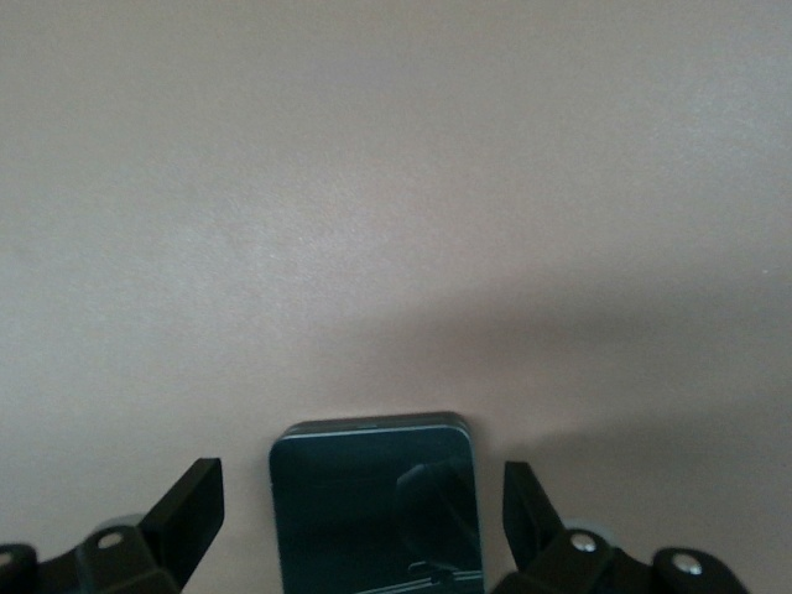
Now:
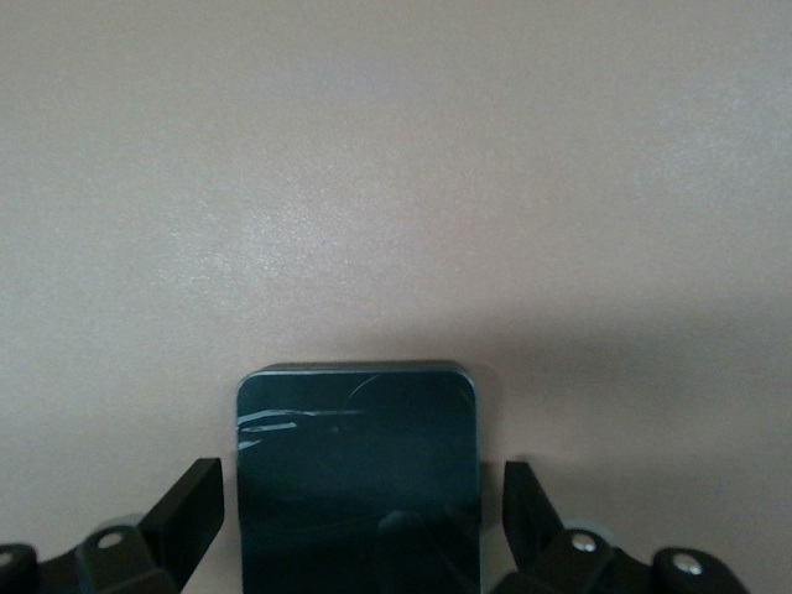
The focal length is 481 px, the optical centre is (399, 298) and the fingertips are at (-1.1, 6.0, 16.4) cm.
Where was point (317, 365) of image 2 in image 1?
[335, 422]
